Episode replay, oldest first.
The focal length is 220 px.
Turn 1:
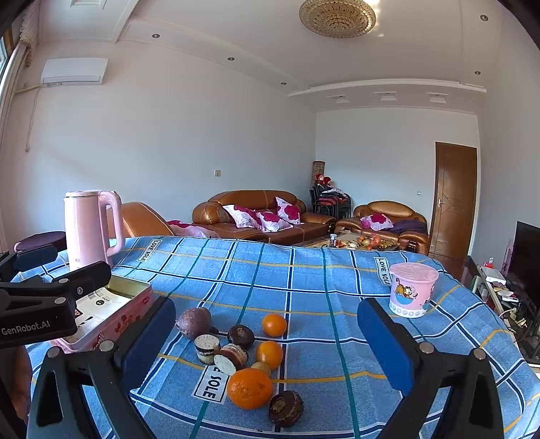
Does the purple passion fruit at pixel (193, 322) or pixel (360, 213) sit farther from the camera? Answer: pixel (360, 213)
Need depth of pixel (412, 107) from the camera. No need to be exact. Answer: about 11 ft
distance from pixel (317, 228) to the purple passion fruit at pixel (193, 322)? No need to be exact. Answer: about 10 ft
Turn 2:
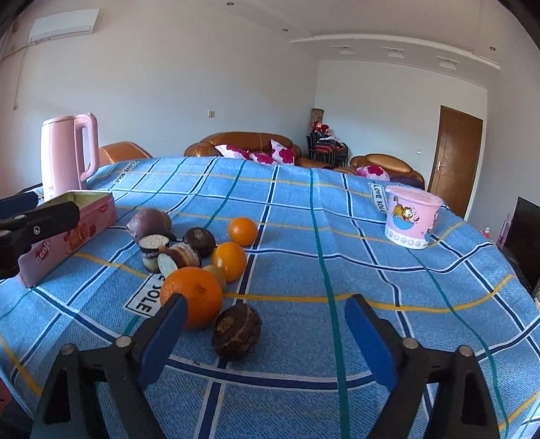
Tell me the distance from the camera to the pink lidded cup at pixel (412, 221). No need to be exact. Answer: about 1 ft
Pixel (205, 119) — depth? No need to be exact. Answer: about 9 ft
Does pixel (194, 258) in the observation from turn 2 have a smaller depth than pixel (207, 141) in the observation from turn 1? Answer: yes
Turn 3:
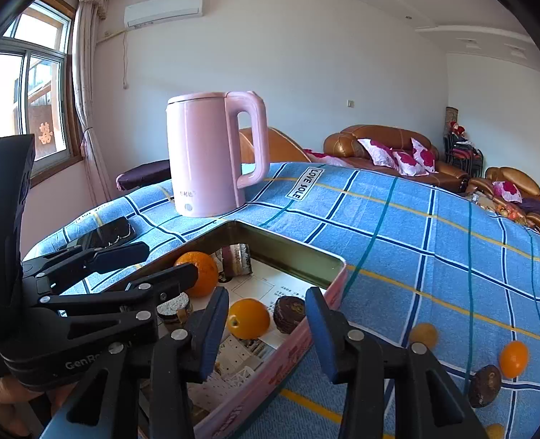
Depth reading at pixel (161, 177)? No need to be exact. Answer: about 5 ft
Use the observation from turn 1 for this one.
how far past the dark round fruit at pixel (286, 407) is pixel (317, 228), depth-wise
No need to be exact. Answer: about 10 ft
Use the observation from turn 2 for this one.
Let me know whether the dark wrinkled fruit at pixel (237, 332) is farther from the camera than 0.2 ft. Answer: yes
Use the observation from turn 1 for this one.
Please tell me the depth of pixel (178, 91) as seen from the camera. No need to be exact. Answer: about 8 ft
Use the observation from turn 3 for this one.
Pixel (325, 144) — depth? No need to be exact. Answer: about 8 ft
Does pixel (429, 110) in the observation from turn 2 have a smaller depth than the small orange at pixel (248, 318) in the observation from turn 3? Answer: no
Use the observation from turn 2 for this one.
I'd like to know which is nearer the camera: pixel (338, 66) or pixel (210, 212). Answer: pixel (210, 212)
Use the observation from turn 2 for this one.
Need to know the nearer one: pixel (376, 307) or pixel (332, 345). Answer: pixel (332, 345)
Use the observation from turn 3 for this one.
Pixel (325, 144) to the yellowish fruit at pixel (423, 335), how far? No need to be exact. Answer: about 8 ft
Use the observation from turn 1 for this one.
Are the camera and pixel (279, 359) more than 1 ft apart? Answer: no
